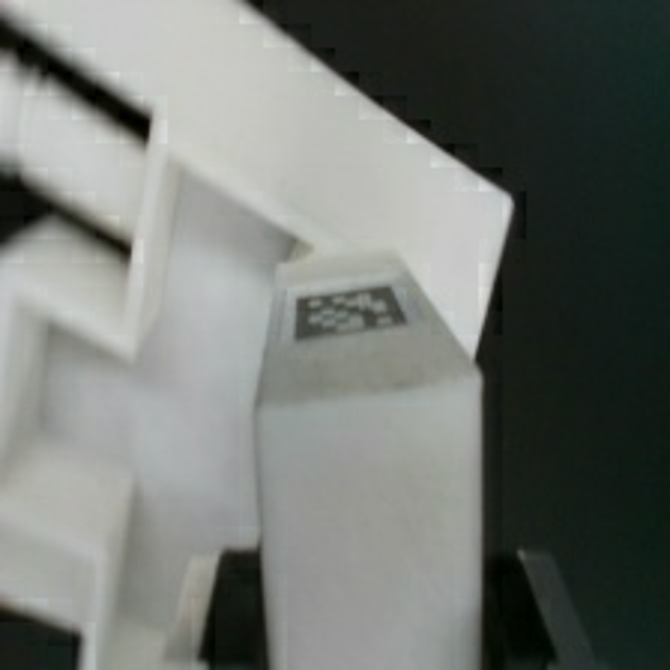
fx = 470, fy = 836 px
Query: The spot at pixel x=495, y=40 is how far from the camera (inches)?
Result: 5.8 inches, roughly.
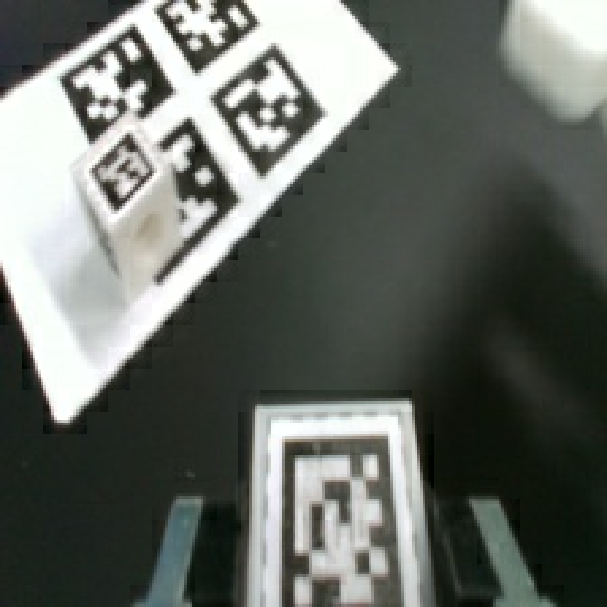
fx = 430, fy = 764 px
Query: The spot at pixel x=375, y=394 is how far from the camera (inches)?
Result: 7.4 inches, roughly.
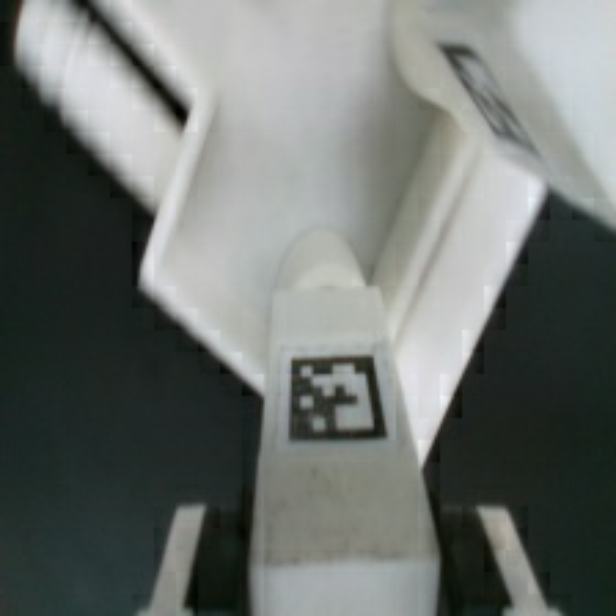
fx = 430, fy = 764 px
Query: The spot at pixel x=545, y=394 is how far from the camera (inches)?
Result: 7.0 inches, roughly.
